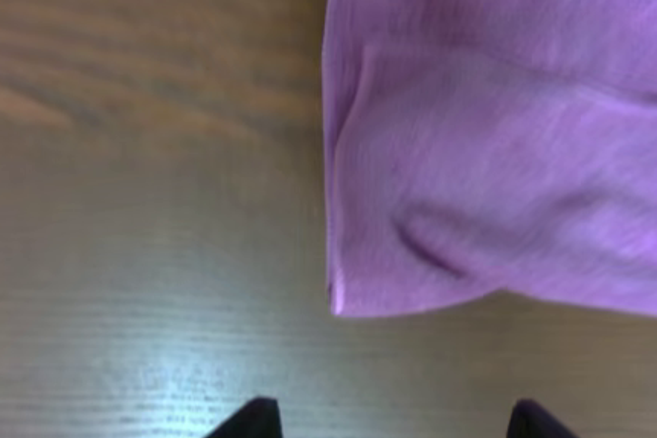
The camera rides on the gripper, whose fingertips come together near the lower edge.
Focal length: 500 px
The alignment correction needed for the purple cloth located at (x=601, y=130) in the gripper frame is 10 cm to the right and 2 cm up.
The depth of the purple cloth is 23 cm.
